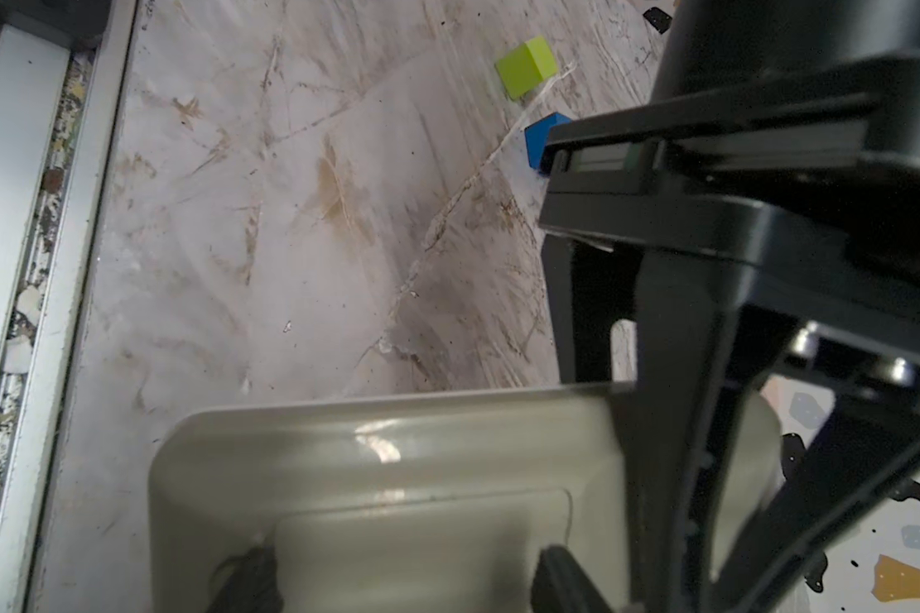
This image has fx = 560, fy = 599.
How much space is there between your fingertips and the green cube?
A: 38 cm B: 81 cm
A
